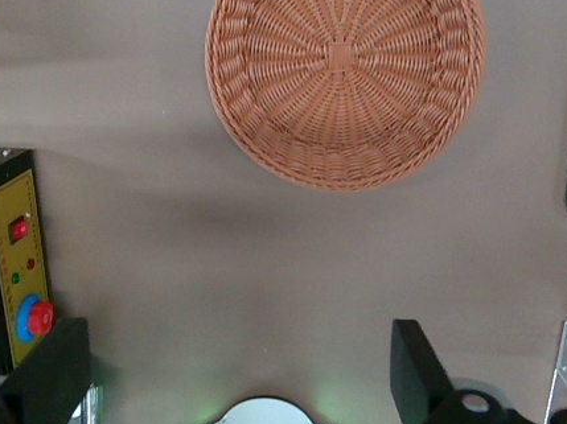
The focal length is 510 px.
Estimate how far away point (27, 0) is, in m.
0.591
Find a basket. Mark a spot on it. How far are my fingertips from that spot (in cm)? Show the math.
Where the fingertips would meet: at (244, 326), depth ≈ 16.3 cm
Basket: at (345, 42), depth ≈ 57.3 cm
Forward = object depth − fingertip depth = 57.3 − 16.3 = 41.0 cm
Right of the fingertips ≈ 8.3 cm
Down from the fingertips ≈ -18.6 cm
Straight-line distance = √(forward² + right² + down²) = √(41.0² + 8.3² + (-18.6)²) = 45.8 cm
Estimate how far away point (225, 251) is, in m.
0.672
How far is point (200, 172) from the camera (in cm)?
64.1
